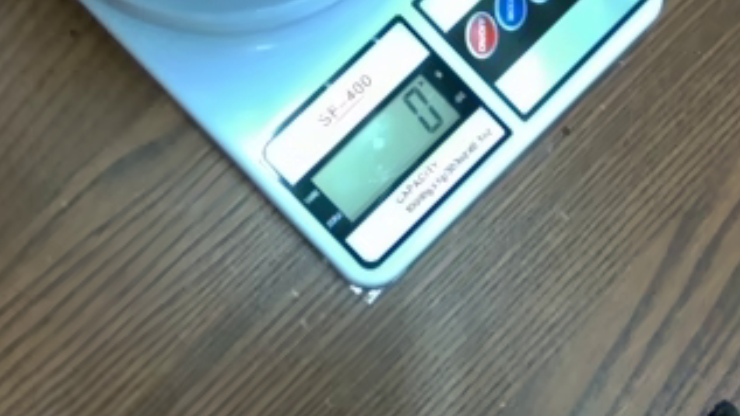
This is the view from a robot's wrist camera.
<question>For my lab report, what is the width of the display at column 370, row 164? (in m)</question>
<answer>about 0.020 m</answer>
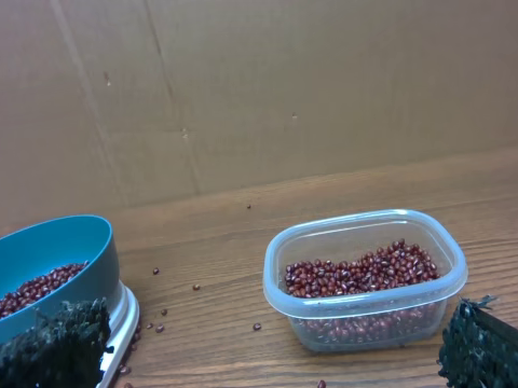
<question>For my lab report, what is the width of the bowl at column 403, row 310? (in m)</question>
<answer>about 0.152 m</answer>
